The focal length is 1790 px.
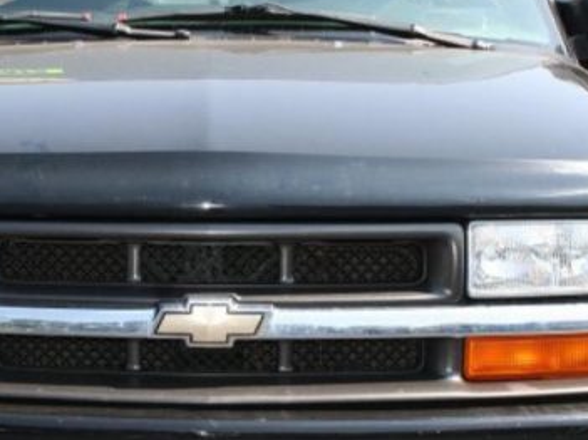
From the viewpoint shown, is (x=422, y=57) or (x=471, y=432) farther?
(x=422, y=57)

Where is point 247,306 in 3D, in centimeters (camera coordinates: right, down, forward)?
(-8, 15, 302)

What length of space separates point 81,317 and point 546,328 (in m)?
0.80

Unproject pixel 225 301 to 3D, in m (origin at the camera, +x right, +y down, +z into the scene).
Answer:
(-0.12, 0.14, 3.02)

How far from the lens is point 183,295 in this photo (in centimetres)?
304

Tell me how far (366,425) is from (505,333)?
0.29m

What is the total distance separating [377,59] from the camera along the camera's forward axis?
3.81 metres

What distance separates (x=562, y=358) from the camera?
10.3 ft

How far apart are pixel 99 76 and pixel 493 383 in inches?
40.5

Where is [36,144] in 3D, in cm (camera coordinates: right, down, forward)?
(-45, -13, 313)

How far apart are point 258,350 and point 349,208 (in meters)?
0.29

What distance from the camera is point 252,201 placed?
3005mm

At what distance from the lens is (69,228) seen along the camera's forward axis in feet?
9.90

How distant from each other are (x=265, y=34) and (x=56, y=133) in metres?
1.01

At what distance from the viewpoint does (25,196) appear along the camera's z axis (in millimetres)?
3028

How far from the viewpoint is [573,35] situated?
4621 millimetres

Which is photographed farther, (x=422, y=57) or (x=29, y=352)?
(x=422, y=57)

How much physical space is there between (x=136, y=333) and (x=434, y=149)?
2.02 feet

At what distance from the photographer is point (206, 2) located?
430cm

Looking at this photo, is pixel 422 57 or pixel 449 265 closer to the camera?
pixel 449 265

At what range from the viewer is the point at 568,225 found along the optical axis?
3139 millimetres
